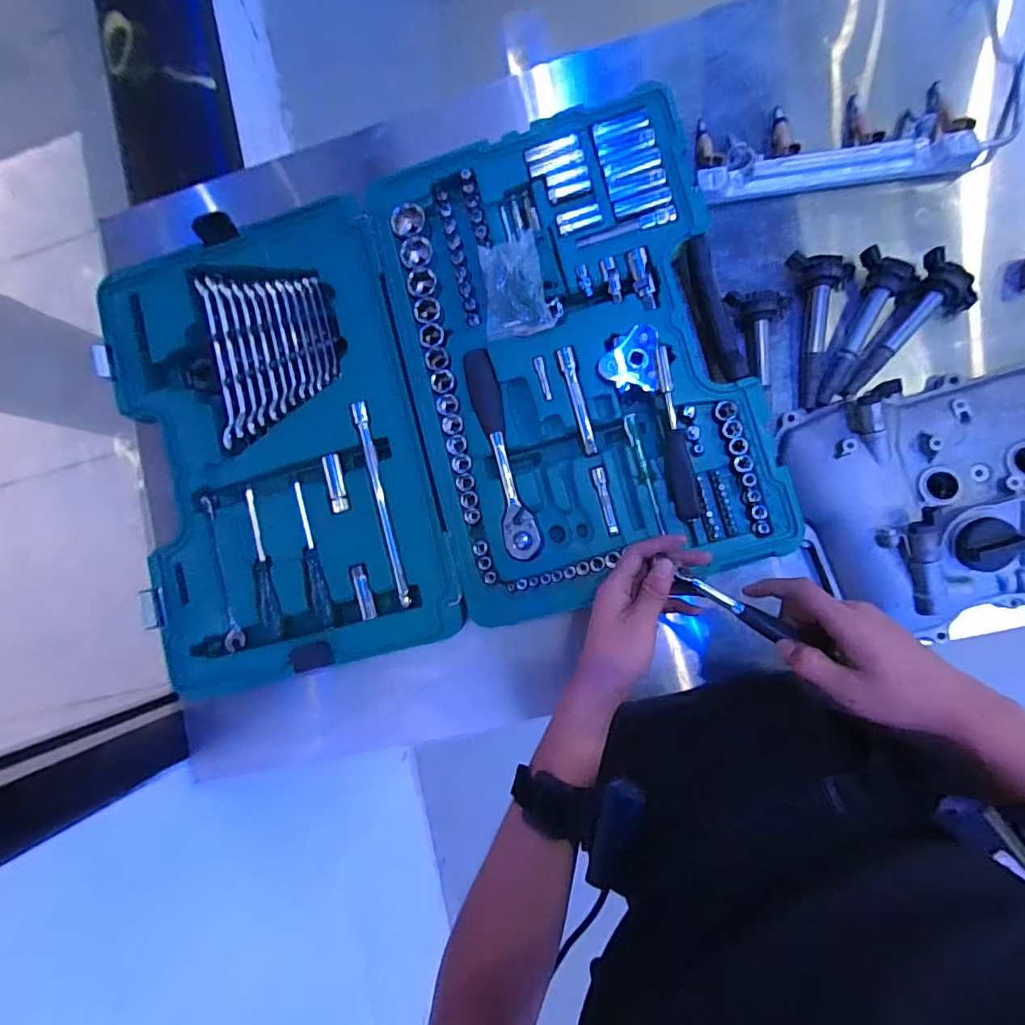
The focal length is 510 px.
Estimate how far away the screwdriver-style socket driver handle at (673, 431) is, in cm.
55.5
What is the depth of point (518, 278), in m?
0.564
